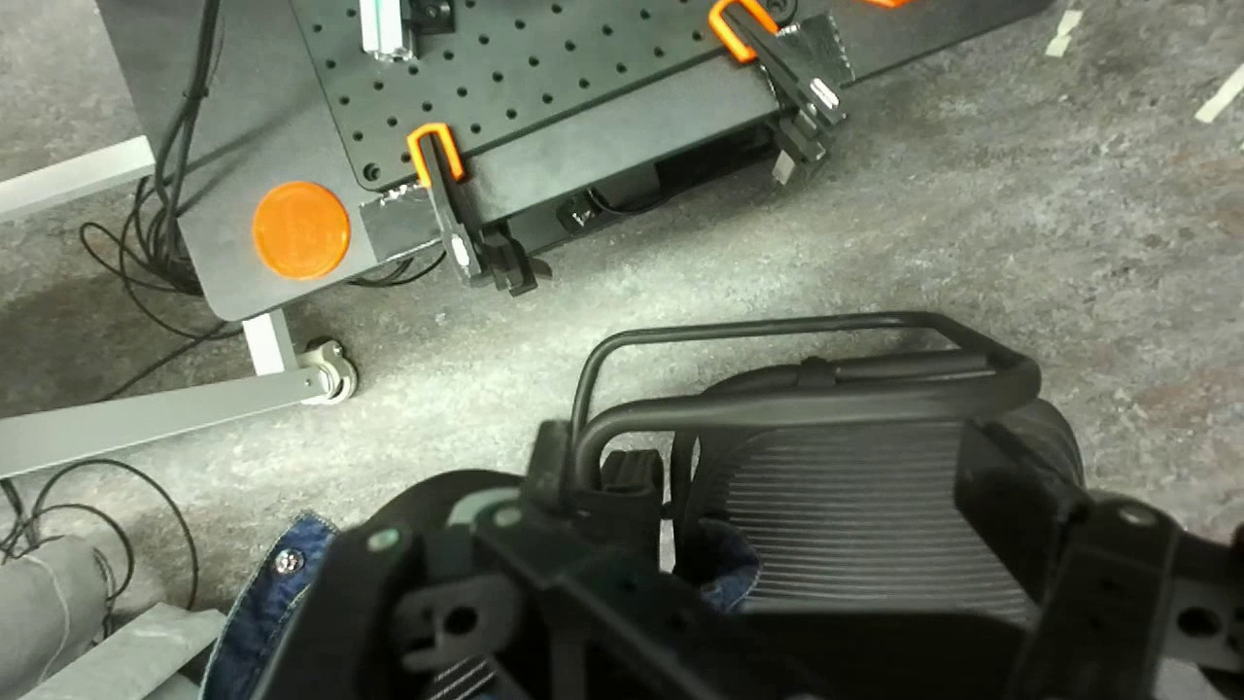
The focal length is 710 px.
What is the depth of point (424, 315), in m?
1.283
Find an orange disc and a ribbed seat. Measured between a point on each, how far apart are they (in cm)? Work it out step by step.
Orange disc: at (301, 231), depth ≈ 49.6 cm
Ribbed seat: at (855, 514), depth ≈ 80.3 cm
Difference in the image plane ≈ 55.2 cm
Depth difference = 80.3 − 49.6 = 30.7 cm
Distance = √(difference in the image plane² + depth difference²) = √(55.2² + 30.7²) = 63.2 cm
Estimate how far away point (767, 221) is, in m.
1.200
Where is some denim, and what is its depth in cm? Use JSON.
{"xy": [267, 593], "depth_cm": 50.6}
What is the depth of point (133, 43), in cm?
50.4
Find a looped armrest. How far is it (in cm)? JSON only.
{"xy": [807, 408], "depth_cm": 54.3}
